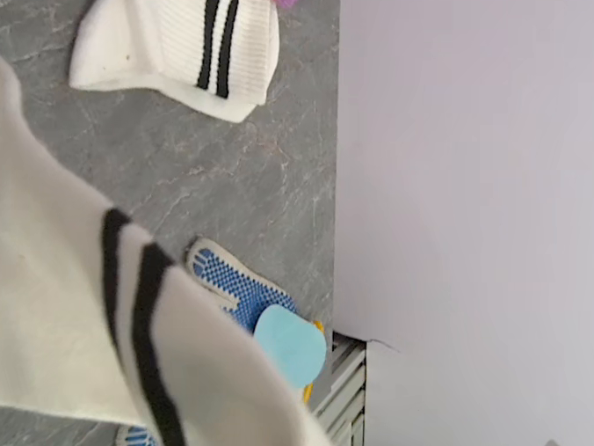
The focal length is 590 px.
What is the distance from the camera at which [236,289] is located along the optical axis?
0.40m

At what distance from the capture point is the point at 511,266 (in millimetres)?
527

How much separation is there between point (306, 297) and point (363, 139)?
144 mm

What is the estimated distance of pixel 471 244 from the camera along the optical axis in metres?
0.54

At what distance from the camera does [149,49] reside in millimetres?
289

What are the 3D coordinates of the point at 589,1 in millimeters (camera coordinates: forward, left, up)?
(431, -221, 157)

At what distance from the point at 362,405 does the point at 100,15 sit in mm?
502

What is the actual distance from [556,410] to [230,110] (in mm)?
412

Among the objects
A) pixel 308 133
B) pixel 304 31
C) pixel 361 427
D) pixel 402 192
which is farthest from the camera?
pixel 361 427

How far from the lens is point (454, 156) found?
51.1 centimetres

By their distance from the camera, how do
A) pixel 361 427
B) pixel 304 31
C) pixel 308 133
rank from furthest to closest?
pixel 361 427, pixel 308 133, pixel 304 31

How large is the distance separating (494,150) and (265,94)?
212 millimetres

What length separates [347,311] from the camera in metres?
0.63

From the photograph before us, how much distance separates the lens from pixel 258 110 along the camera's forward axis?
399mm

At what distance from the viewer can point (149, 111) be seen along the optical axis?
31.8cm

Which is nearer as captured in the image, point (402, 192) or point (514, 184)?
point (514, 184)

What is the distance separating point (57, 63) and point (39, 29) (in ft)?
0.05

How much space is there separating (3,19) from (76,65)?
36 mm

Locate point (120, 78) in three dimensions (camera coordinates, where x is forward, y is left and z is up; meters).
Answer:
(0.288, 0.085, 0.066)

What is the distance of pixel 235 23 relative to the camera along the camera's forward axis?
351mm

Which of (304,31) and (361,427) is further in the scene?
(361,427)

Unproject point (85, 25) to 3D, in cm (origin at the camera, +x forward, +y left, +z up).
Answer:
(26.9, 9.6, 8.5)
